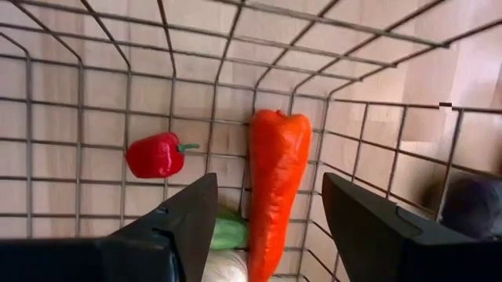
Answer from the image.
Which side of the fingers is the red pepper on, and how far over? Left by 0.071 m
How far does the hand need to go straight ahead to be even with the carrot? 0.054 m
Along the approach axis only, how far from the fingertips to the red pepper? 0.053 m
How far must the arm move sideways so the gripper is aligned with the carrot? Right by 0.007 m
